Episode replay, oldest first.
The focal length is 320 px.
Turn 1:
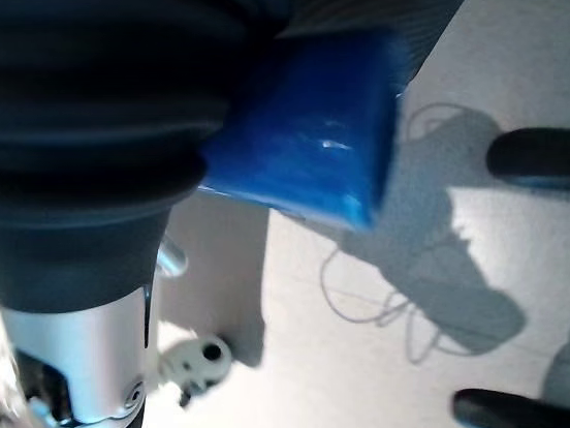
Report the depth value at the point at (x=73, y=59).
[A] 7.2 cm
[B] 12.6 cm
[A]

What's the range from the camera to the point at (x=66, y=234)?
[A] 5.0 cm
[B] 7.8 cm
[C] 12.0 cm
[B]

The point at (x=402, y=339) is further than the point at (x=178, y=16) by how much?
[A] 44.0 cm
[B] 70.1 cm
[A]

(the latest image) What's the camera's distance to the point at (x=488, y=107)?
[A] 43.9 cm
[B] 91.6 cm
[A]

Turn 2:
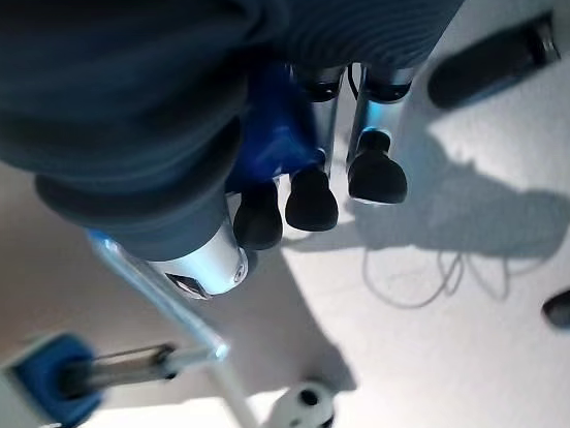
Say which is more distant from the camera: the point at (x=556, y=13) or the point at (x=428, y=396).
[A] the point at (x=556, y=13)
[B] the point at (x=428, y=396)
[B]

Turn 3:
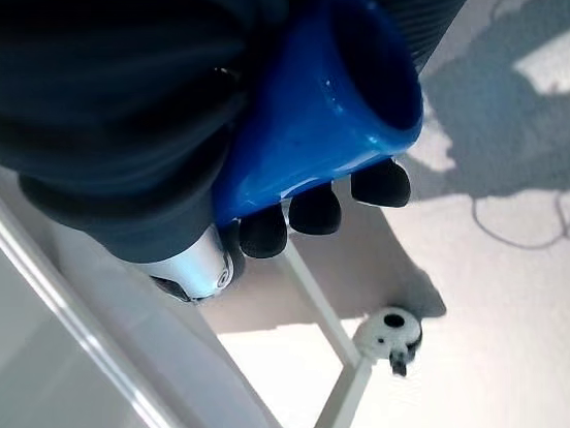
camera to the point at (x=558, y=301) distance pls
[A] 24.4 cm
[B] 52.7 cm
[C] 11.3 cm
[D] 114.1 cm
[B]

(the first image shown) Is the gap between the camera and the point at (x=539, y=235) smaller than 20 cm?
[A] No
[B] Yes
[A]

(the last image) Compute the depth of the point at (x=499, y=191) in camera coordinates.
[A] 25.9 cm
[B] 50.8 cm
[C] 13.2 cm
[B]

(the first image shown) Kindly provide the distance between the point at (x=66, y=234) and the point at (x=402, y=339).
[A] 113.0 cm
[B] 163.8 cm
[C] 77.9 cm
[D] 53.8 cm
[D]

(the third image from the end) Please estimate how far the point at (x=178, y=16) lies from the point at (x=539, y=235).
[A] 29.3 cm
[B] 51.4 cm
[B]

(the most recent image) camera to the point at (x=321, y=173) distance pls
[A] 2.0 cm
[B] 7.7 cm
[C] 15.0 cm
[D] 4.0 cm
[B]

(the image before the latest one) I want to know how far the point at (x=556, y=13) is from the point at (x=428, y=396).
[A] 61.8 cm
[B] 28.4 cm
[A]

